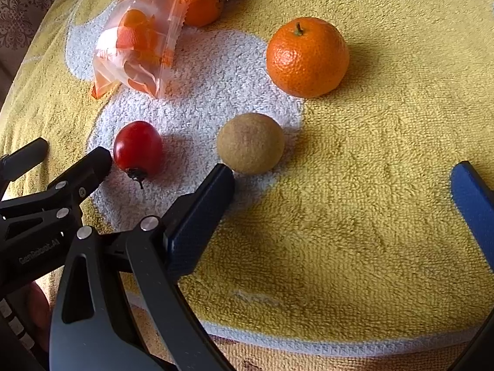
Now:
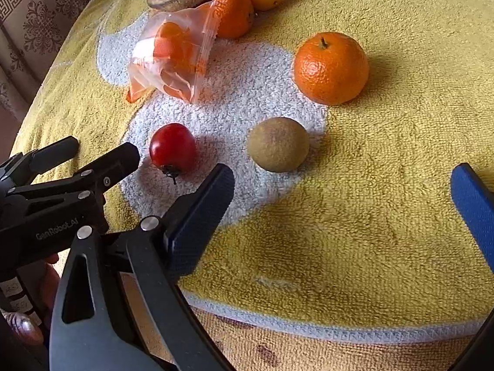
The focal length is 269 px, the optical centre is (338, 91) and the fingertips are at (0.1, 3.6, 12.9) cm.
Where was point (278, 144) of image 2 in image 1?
[250, 144]
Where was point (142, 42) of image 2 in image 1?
[105, 32]
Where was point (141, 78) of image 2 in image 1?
[105, 71]
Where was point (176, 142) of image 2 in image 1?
[142, 142]
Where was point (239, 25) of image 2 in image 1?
[208, 11]
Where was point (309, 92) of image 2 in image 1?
[283, 83]
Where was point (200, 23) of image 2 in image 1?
[165, 10]
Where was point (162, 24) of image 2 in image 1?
[126, 11]
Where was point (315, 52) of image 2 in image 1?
[290, 39]
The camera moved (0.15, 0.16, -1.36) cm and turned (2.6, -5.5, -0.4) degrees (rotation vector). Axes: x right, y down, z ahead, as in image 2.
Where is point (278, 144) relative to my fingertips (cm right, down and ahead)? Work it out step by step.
Match in image 1: (250, 144)
Lens distortion: small
Corrected for the turn = (250, 144) rotated by (-2.6, 5.5, 0.4) degrees = (277, 155)
Shift in y = 155 - 144 = 11 px
Pixels from centre = 155 - 91 = 64 px
Depth = (focal length · move down - pixels from centre · move ahead) / shift = (269 · 0.16 - 64 · (-1.36)) / 11 = (43.04 - (-87.04)) / 11 = 130.08 / 11 = 11.8 cm
Right of the camera = (x - centre x) · depth / focal length = (278 - 338) · 11.8 / 269 = -2.6 cm
Down from the camera = (y - centre y) · depth / focal length = (144 - 91) · 11.8 / 269 = 2.3 cm
Offset = (right, down, depth) - fingertips = (-2.6, 2.3, 11.8) - (0.1, 3.6, 12.9) = (-2.7, -1.3, -1.1) cm
If I closed now, would that point be between the fingertips? maybe
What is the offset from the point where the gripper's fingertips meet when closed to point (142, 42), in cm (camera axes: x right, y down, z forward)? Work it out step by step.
Match in image 1: (105, 32)
Lens distortion: too large to triangulate
Estimated depth ≈ 14.6 cm
Right of the camera ≈ -13.5 cm
Down from the camera ≈ -3.4 cm
Offset = (right, down, depth) - fingertips = (-13.5, -3.4, 14.6) - (0.1, 3.6, 12.9) = (-13.6, -7.0, 1.7) cm
If I closed now, would that point be between the fingertips? no
